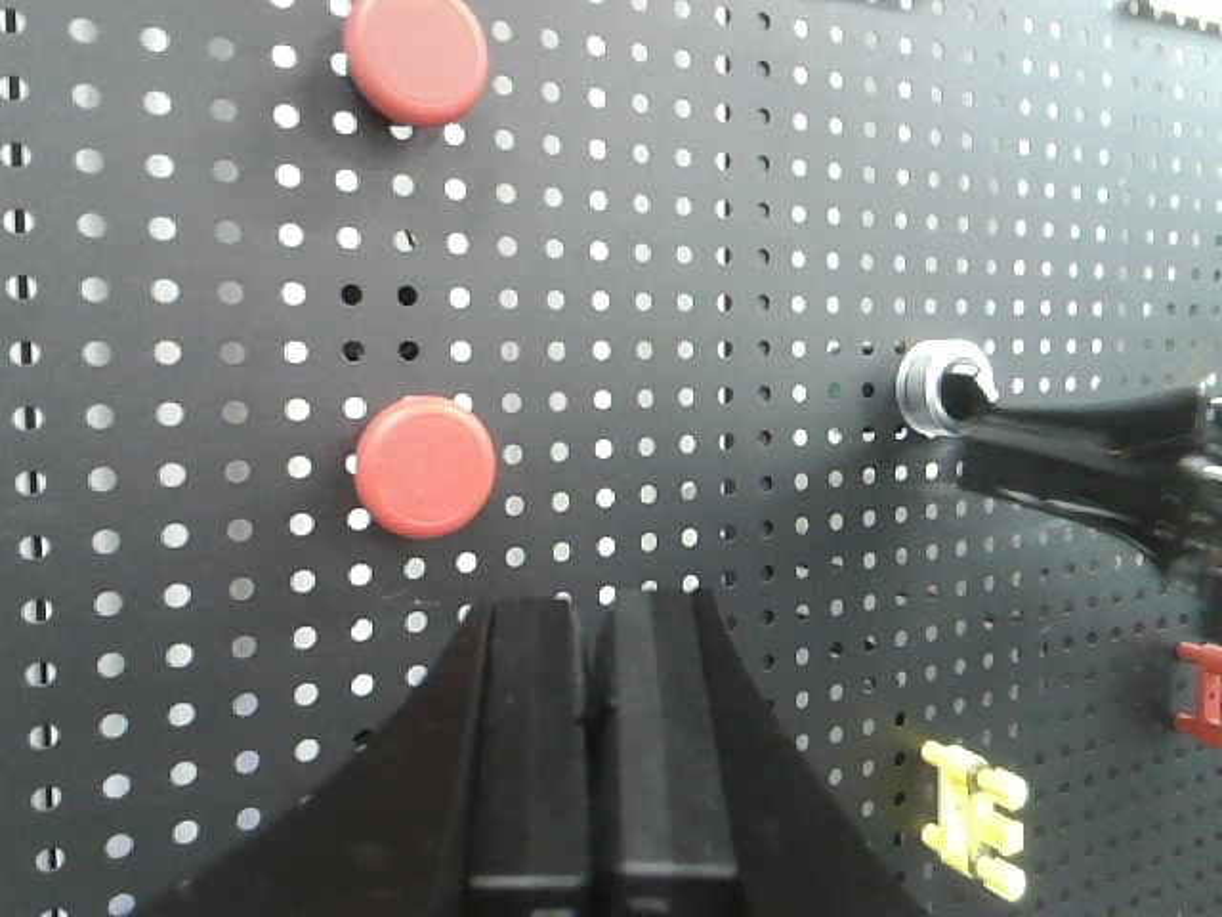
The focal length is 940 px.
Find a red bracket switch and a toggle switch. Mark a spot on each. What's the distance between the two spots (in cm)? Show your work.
Red bracket switch: at (1201, 694), depth ≈ 44.0 cm
Toggle switch: at (946, 383), depth ≈ 34.7 cm
Gap across the image ≈ 20.9 cm
Depth gap = 44.0 − 34.7 = 9.3 cm
Total distance = √(gap across the image² + depth gap²) = √(20.9² + 9.3²) = 22.9 cm
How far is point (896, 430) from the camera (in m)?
0.367
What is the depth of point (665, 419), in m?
0.318
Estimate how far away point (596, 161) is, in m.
0.301
